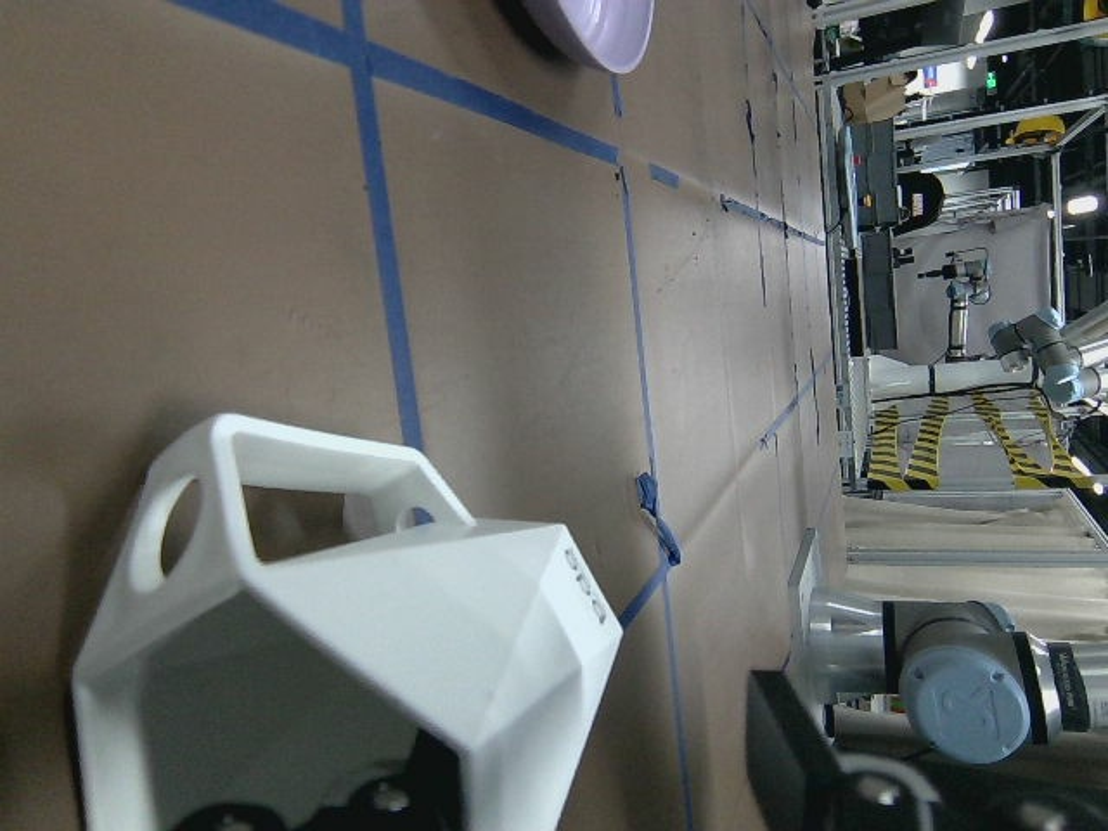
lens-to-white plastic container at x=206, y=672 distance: 16.3 centimetres.
